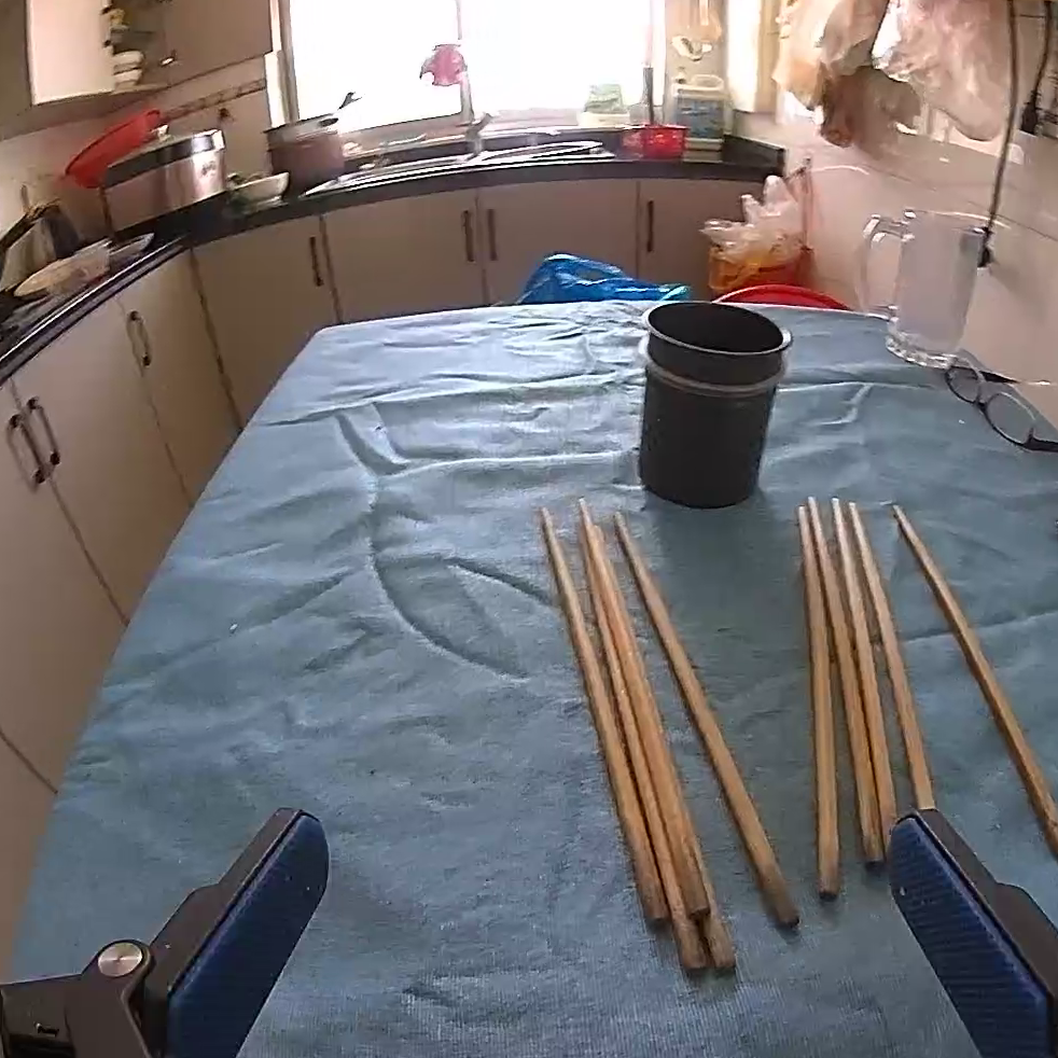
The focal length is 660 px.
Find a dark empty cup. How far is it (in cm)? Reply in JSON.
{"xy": [709, 403], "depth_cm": 32.7}
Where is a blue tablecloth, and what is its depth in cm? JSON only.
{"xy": [356, 658], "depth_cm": 29.1}
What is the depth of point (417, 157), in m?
1.526
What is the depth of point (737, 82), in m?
1.279
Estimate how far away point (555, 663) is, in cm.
29.2
